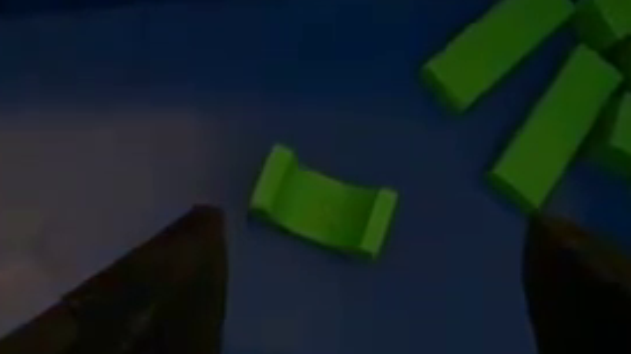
(1) With image rows numbered from the top starting at zero, is the row number of the green block at (465, 70) smaller than that of the long green brick at (553, 133)?
Solution: yes
(2) Suppose the photo fades out column by column, beginning on the left. Is the green block at (465, 70) gone before the middle of the picture?
Solution: no
